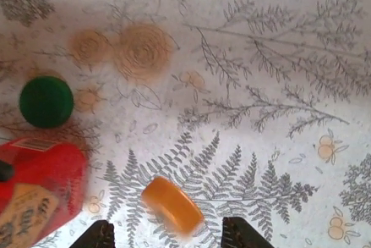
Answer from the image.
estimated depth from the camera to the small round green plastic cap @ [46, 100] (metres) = 0.25
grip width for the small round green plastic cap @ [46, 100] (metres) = 0.04
